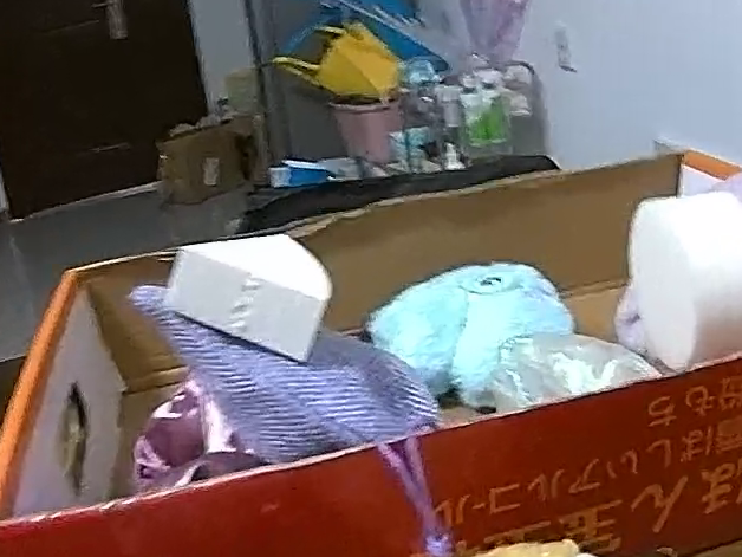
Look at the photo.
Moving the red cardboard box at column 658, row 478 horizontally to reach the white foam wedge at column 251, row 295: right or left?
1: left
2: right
1
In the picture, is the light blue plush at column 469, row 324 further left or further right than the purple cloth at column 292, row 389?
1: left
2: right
2
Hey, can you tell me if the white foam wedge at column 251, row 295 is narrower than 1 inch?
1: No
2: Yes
1
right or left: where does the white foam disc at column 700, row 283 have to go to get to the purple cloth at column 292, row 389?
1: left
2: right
1
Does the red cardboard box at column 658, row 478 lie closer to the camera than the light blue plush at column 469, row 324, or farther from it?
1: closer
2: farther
1
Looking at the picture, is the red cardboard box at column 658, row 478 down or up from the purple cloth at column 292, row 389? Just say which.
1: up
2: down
2
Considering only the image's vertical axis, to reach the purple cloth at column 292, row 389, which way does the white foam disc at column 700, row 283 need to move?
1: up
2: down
2
